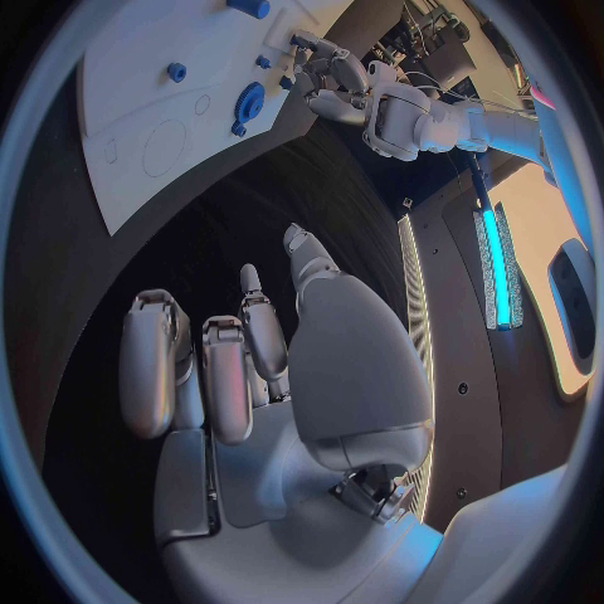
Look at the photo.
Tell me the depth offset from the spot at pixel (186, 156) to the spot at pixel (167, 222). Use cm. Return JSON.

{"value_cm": 6.5}

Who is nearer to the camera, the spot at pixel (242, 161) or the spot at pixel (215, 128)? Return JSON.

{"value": "spot at pixel (215, 128)"}

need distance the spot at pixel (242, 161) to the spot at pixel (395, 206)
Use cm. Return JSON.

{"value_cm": 297.2}

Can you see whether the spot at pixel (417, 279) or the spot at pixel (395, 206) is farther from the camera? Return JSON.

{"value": "spot at pixel (395, 206)"}

